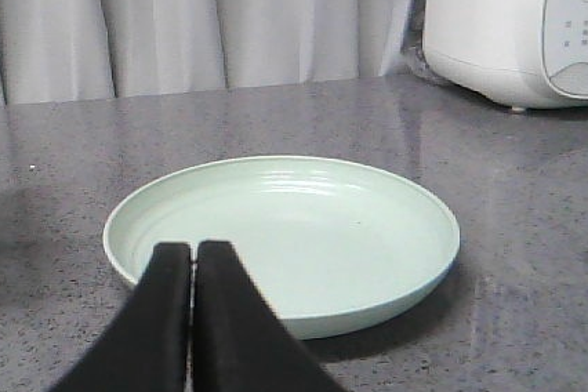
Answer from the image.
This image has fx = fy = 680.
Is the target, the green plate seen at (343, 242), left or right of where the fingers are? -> right
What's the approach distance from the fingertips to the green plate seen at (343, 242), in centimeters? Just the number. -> 26.0
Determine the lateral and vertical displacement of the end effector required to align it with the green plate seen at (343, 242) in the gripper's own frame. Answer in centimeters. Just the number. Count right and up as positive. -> 9.2, -14.6
